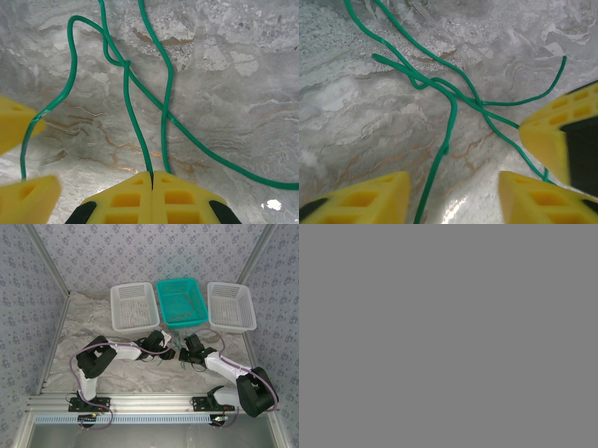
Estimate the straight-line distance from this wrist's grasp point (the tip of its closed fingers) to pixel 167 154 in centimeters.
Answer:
2.7

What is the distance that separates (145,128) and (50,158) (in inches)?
3.33

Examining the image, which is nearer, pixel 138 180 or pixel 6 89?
pixel 138 180

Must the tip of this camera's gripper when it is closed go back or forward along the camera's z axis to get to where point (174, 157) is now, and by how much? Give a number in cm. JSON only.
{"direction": "forward", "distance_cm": 2.2}

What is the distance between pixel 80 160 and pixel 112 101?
0.171 ft

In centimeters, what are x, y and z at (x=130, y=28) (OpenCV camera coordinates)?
(-1.3, -5.6, 12.1)

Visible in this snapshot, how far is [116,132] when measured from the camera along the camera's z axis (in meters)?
0.127

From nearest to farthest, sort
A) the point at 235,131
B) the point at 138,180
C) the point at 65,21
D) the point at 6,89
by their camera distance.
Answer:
the point at 138,180 < the point at 235,131 < the point at 65,21 < the point at 6,89

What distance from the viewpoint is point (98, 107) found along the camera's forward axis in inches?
5.12

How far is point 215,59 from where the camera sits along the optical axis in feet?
0.349

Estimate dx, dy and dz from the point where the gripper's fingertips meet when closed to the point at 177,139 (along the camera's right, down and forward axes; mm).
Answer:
(16, -18, 21)

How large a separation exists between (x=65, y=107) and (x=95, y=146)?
3.9 cm

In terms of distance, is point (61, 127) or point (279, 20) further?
point (61, 127)

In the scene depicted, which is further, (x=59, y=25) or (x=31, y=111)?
(x=59, y=25)

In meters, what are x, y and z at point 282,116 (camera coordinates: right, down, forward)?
(0.071, 0.003, 0.097)

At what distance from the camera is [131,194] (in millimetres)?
71

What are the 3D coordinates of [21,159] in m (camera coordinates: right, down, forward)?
(-0.103, 0.038, 0.144)

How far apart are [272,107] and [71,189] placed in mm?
148

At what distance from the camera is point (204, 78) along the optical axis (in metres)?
0.108

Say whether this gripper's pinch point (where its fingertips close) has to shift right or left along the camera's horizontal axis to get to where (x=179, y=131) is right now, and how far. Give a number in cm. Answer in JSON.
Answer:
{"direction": "right", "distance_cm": 1.8}

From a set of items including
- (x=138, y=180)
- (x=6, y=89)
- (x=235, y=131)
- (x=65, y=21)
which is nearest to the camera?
(x=138, y=180)

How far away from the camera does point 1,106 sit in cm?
10.9

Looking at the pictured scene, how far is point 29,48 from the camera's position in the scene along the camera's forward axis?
0.147 m

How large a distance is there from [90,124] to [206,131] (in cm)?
8.1

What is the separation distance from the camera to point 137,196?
7.1 cm

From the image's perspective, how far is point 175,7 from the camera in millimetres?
112

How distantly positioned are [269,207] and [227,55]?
8.9 centimetres
